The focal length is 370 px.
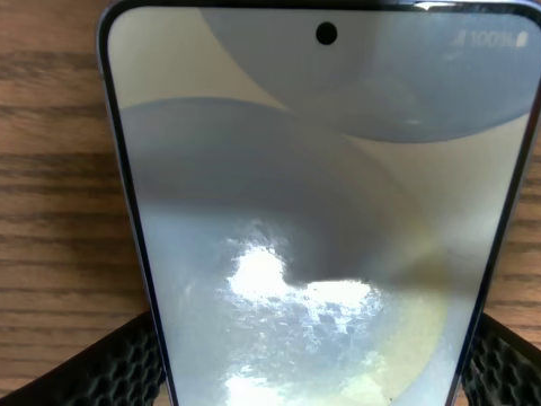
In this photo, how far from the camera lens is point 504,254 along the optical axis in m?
0.081

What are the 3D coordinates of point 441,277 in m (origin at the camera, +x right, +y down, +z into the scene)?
(0.035, 0.015, 0.072)

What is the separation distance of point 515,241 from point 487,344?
0.024 meters

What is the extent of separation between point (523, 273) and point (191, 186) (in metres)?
0.080

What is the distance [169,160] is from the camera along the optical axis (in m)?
0.067

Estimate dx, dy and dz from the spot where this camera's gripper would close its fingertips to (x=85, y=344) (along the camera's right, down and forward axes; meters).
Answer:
(-0.058, 0.005, 0.009)

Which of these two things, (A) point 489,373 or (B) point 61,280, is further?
(B) point 61,280

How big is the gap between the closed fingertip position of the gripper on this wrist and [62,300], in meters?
0.061

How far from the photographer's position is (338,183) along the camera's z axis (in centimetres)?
6.5

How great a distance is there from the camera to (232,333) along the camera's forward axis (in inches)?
3.31

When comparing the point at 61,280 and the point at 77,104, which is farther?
the point at 61,280

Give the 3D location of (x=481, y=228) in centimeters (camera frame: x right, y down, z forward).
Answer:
(4.0, 0.5, 6.6)

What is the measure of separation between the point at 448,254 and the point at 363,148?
0.028 m

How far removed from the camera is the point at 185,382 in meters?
0.095

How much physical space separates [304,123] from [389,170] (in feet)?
0.056

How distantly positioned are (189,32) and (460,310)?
0.246 feet

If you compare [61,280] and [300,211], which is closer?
[300,211]

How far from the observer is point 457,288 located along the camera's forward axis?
72 mm

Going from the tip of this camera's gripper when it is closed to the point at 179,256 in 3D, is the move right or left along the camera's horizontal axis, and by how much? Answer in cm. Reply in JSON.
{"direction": "left", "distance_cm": 2.6}

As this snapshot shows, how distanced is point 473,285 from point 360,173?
3.6cm

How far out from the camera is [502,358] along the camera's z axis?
0.213ft

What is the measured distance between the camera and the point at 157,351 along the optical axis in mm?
93

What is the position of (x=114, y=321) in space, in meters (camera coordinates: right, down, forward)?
(-0.040, 0.031, 0.099)

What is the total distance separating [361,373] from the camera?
86mm
